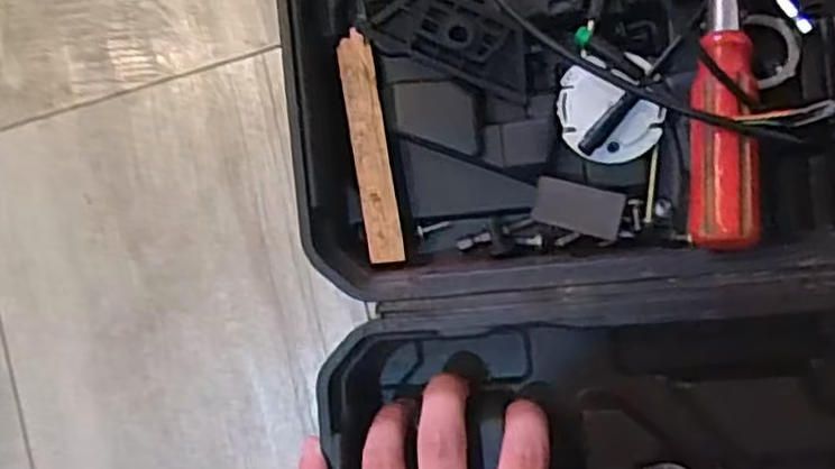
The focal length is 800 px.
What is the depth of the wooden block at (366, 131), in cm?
37.0
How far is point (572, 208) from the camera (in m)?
0.352
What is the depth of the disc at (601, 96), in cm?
34.8
